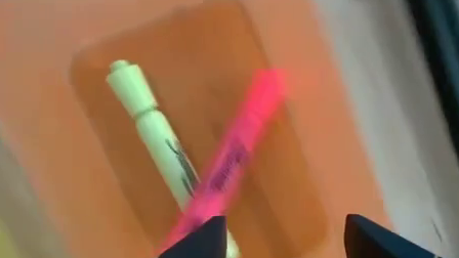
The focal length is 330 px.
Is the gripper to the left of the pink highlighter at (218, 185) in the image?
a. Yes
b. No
b

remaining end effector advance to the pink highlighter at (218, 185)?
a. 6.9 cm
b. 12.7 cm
a

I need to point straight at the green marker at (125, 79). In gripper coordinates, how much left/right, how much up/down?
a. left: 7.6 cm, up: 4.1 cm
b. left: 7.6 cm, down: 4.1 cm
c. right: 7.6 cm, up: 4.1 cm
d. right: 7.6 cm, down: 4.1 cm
a

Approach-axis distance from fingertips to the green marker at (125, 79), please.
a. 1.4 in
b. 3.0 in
b

